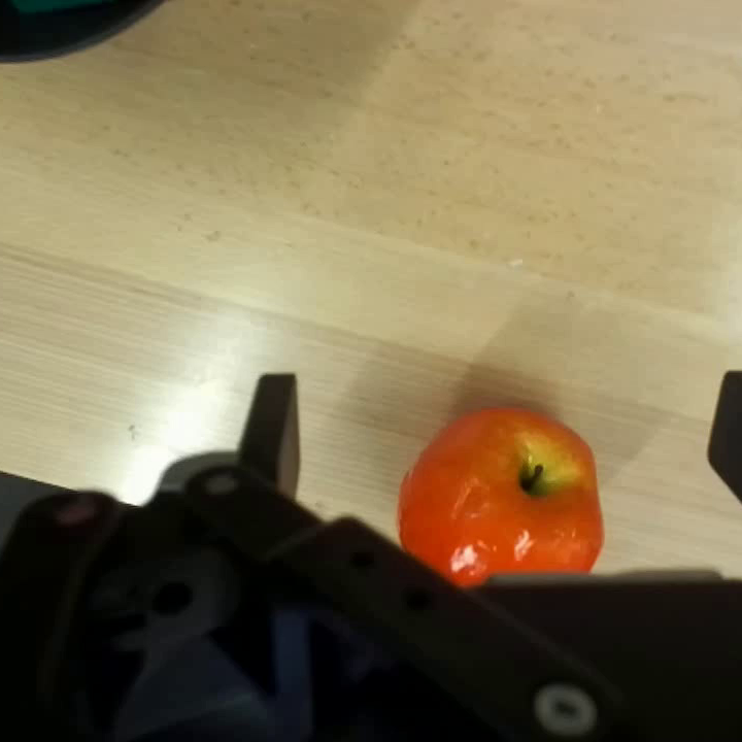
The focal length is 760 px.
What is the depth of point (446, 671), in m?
0.071
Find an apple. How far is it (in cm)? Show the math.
Position in the image: (500, 496)
Endpoints: (398, 506), (596, 483)
Span in pixels = √((596 - 398)² + (506 - 483)²) = 199 px
Real span ≈ 7.3 cm
Distance from the camera = focal length · real span / span in pixels = 760 · 7.3 / 199 = 27.9 cm
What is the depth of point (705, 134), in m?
0.254
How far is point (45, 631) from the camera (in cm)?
8.3
